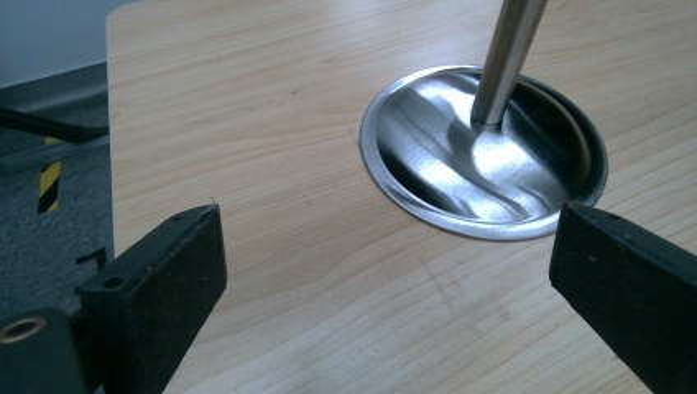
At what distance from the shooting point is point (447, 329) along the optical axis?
16.0 cm

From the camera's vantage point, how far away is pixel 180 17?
0.332m

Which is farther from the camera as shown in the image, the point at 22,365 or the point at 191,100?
the point at 191,100

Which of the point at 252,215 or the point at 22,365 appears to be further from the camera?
the point at 252,215

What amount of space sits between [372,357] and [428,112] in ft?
0.503

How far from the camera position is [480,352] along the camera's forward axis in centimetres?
15.4

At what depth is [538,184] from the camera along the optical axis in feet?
0.649

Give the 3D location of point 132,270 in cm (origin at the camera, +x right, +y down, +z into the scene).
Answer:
(-3.9, 1.3, 6.4)

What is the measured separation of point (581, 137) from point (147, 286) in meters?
0.240

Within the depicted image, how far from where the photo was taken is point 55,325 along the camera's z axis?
0.181 feet

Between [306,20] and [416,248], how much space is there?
24.0cm

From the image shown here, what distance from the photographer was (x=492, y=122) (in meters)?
0.205

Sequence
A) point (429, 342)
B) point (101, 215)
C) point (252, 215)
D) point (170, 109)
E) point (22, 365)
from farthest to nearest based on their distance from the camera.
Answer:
point (101, 215) → point (170, 109) → point (252, 215) → point (429, 342) → point (22, 365)

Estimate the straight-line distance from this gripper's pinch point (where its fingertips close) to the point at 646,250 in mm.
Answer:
66

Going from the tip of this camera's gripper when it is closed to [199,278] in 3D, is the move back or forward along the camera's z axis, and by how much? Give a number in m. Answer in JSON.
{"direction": "back", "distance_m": 0.033}

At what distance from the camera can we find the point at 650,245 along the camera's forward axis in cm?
7.0

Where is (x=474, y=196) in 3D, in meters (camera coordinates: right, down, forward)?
(0.068, -0.001, 0.195)

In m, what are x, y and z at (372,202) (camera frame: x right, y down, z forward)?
(0.013, 0.003, 0.202)

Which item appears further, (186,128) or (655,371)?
(186,128)

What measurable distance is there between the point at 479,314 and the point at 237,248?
0.408 feet

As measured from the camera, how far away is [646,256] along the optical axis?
0.066 metres

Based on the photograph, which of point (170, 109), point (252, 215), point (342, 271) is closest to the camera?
point (342, 271)

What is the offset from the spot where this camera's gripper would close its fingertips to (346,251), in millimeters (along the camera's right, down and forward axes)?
(-11, 21, 71)

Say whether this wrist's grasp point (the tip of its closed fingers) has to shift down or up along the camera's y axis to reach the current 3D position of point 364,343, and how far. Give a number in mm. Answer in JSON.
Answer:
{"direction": "down", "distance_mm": 58}

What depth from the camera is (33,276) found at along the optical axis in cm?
85.6

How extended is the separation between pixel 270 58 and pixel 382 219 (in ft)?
0.573

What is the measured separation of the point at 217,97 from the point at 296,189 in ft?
0.354
